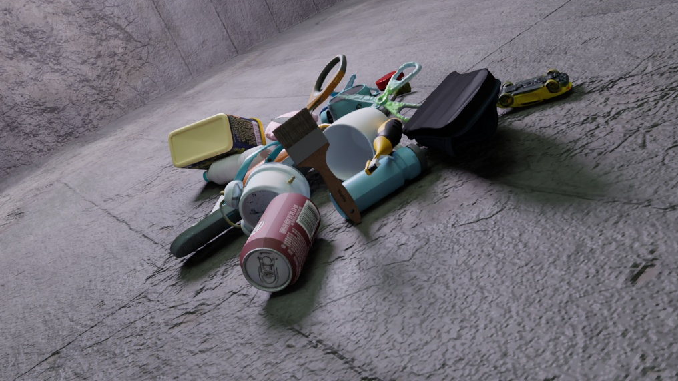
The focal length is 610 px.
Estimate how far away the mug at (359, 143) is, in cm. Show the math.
Opposite edges: (326, 161), (389, 119)
True span parallel to the image plane: about 10.0 cm
Span in pixels = sqrt((389 - 326)^2 + (161 - 119)^2) = 76 px
Depth = focal length * true span / span in pixels = 610 * 10.0 / 76 = 80.3 cm
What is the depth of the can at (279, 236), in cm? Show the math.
Opposite edges: (303, 195), (257, 288)
True span parallel to the image plane: about 11.1 cm
Span in pixels = sqrt((303 - 257)^2 + (288 - 195)^2) = 104 px
Depth = focal length * true span / span in pixels = 610 * 11.1 / 104 = 65.1 cm
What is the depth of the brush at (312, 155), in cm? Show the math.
Opposite edges: (288, 118), (361, 219)
True span parallel to the image plane: about 13.5 cm
Span in pixels = sqrt((361 - 288)^2 + (219 - 118)^2) = 125 px
Depth = focal length * true span / span in pixels = 610 * 13.5 / 125 = 65.9 cm
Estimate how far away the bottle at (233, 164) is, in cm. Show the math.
Opposite edges: (204, 180), (263, 146)
True span parallel to the image plane: about 11.4 cm
Span in pixels = sqrt((263 - 204)^2 + (180 - 146)^2) = 68 px
Depth = focal length * true span / span in pixels = 610 * 11.4 / 68 = 102.3 cm
